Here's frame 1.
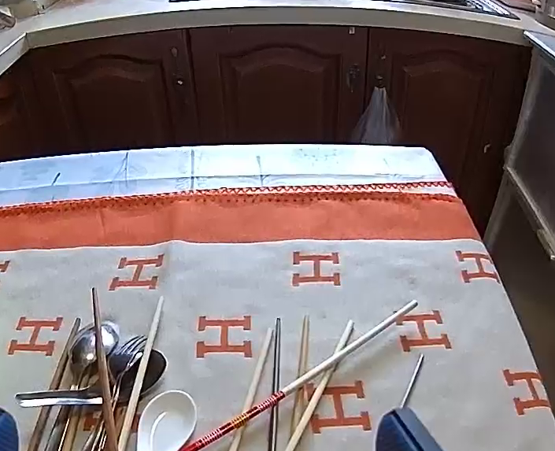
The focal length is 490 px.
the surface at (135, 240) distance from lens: 48.5 cm
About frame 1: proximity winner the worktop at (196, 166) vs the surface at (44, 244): the surface at (44, 244)
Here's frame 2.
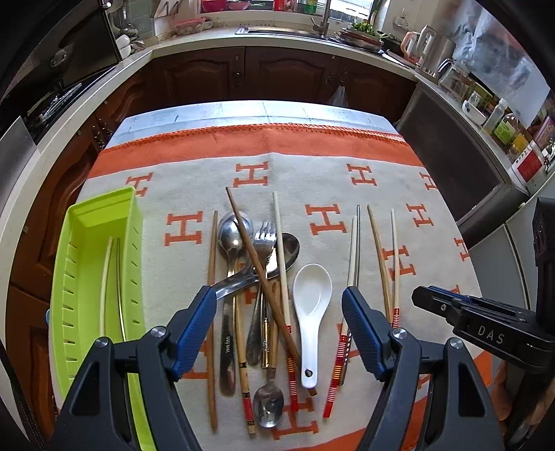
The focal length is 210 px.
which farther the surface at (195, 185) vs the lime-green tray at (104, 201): the surface at (195, 185)
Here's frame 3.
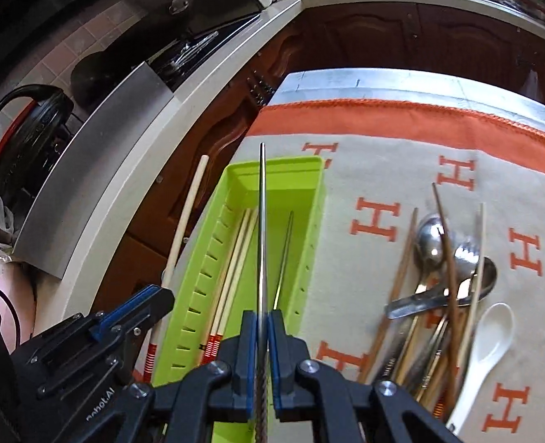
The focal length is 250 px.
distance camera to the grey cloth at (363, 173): 26.8 cm
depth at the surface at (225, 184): 28.5 cm
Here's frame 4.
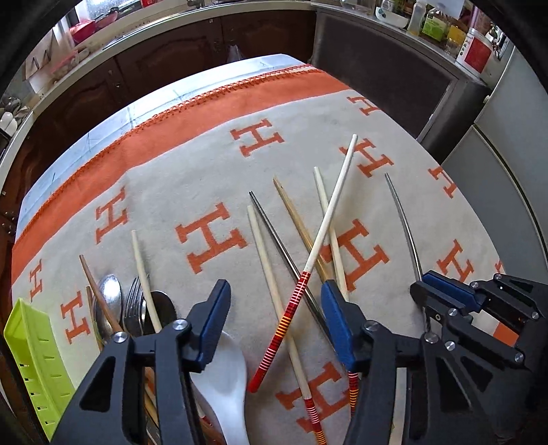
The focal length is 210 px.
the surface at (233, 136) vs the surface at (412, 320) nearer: the surface at (412, 320)
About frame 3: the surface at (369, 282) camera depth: 20.7 cm
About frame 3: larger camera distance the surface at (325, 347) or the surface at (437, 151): the surface at (437, 151)
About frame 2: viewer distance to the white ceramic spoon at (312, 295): 20.9 cm
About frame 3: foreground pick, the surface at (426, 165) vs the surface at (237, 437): the surface at (237, 437)
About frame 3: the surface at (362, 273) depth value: 21.4 cm
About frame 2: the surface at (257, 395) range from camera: 15.4 cm
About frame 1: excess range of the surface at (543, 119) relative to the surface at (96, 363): 51.4 cm
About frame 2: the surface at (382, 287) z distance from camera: 22.2 cm
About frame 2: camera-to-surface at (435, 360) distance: 5.6 cm
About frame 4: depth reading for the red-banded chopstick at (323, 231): 15.1 cm
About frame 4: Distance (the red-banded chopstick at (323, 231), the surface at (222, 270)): 7.9 cm
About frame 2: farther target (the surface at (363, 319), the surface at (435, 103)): the surface at (435, 103)
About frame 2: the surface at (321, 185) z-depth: 28.7 cm
